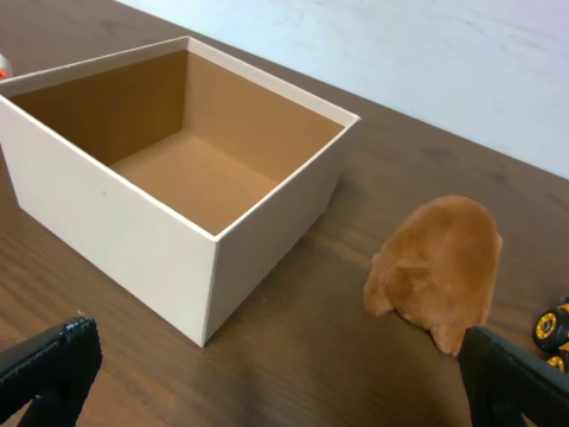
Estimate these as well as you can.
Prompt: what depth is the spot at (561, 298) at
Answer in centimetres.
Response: 35.9

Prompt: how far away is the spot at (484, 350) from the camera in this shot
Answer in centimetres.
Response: 8.8

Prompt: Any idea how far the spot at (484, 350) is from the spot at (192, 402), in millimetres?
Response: 184

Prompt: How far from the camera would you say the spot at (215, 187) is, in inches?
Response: 14.2

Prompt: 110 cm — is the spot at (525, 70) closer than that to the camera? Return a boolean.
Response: true

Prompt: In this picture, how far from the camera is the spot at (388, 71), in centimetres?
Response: 56.5

